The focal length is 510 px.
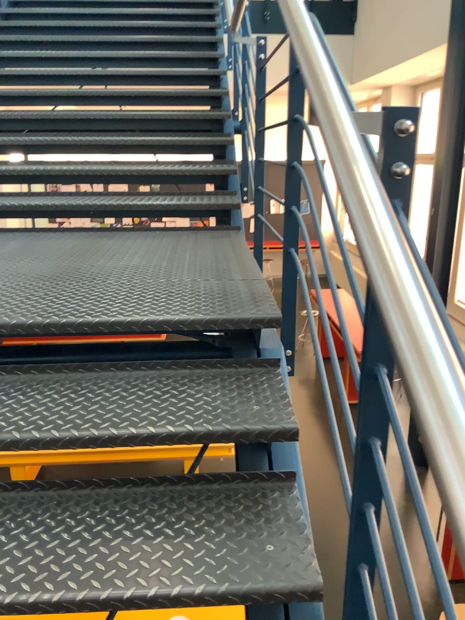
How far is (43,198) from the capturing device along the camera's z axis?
3.09 metres

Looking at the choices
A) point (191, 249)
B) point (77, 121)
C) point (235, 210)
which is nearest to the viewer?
point (191, 249)

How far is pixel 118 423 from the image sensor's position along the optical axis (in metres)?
1.20

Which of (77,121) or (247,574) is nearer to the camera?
(247,574)

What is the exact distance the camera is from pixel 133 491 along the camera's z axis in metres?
1.23

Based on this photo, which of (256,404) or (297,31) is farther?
(256,404)

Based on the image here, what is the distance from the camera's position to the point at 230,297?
161cm

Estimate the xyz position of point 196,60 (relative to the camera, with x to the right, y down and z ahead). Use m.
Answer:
(-0.30, -2.08, 4.39)

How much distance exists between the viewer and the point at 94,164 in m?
3.31

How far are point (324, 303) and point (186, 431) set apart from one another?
441 mm

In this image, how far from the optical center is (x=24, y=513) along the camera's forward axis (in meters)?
1.14

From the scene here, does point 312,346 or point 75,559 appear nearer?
point 75,559

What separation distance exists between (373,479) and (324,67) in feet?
2.25

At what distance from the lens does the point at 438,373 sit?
1.20ft

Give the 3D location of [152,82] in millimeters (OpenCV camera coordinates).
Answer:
(-624, -1745, 4055)

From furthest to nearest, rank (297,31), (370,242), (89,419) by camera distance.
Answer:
(89,419), (297,31), (370,242)

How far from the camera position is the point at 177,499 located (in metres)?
1.21

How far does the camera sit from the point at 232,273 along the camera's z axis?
190 cm

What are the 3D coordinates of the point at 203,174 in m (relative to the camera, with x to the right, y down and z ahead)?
(-0.18, -0.82, 3.27)

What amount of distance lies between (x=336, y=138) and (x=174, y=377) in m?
0.98

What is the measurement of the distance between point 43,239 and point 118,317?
1394mm

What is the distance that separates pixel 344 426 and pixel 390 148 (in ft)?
1.95

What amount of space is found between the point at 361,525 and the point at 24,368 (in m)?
1.01
